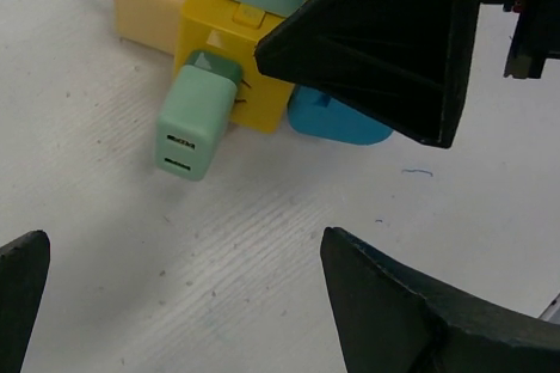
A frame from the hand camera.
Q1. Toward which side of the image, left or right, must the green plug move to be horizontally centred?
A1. right

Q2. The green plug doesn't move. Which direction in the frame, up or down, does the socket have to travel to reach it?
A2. down

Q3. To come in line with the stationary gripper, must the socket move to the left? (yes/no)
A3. yes

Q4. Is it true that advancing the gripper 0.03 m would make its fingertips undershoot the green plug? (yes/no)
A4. yes

